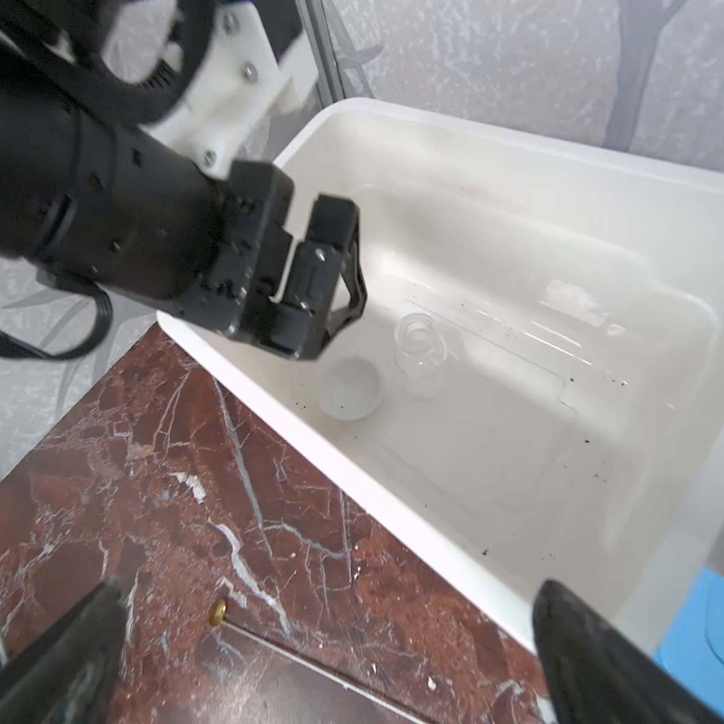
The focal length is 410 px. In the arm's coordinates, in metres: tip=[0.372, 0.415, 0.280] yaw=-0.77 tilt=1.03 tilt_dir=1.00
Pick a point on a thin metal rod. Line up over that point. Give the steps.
Thin metal rod: pixel (340, 680)
Going straight down, the gripper lands at: (429, 612)
Gap right in the image ≈ -0.072 m
Gap up in the image ≈ -0.042 m
Image right, in the arm's axes = (cos(yaw), sin(yaw)) = (cos(-0.77), sin(-0.77)) = (0.718, -0.696)
Image up, in the arm's axes = (-sin(yaw), cos(yaw)) = (0.696, 0.718)
Move = gap right * image right + gap up * image up = -0.072 * (0.718, -0.696) + (-0.042) * (0.696, 0.718) = (-0.081, 0.020) m
Goal = tip + move = (0.372, 0.415) + (-0.081, 0.020) = (0.291, 0.435) m
Distance to move = sqrt((-0.081)^2 + 0.020^2) = 0.083 m
Already lined up (within 0.02 m)? 0.083 >= 0.02, so no
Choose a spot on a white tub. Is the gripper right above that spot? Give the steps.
White tub: pixel (625, 288)
Going straight down, the gripper lands at: (429, 612)
Gap right in the image ≈ 0.168 m
Gap up in the image ≈ 0.180 m
Image right, in the arm's axes = (cos(yaw), sin(yaw)) = (cos(-0.77), sin(-0.77)) = (0.718, -0.696)
Image up, in the arm's axes = (-sin(yaw), cos(yaw)) = (0.696, 0.718)
Move = gap right * image right + gap up * image up = 0.168 * (0.718, -0.696) + 0.180 * (0.696, 0.718) = (0.246, 0.012) m
Goal = tip + move = (0.372, 0.415) + (0.246, 0.012) = (0.618, 0.427) m
Distance to move = sqrt(0.246^2 + 0.012^2) = 0.246 m
Lined up (within 0.02 m)? 0.246 >= 0.02, so no
